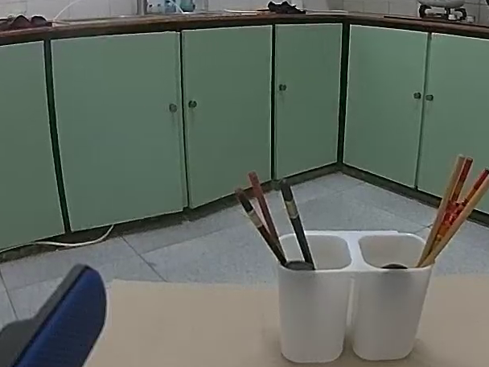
1. The white utensil holder at (347, 261) width? Answer in mm. Digits only.
142
2. What's the camera depth reading for the white utensil holder at (347, 261)? Answer in mm. Digits only.
484
3. Measure the straight-line distance from the wooden stick at (446, 239) to the white utensil holder at (347, 261). Answer in mm. Digits only.
102
4. How far away does the wooden stick at (446, 239) sit from the point where this was shot? Answer in mm. Digits only.
445
